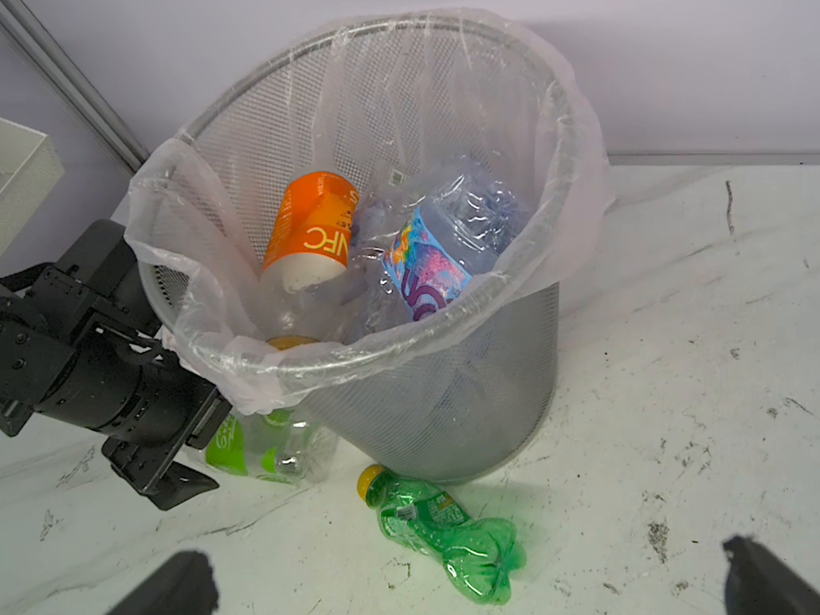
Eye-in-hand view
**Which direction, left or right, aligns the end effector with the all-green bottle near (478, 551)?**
Right.

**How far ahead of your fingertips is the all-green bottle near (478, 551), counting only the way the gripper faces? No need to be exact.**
0.19 metres.

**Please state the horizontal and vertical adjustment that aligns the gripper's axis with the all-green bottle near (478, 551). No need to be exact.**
0.02 metres right and 0.25 metres down.

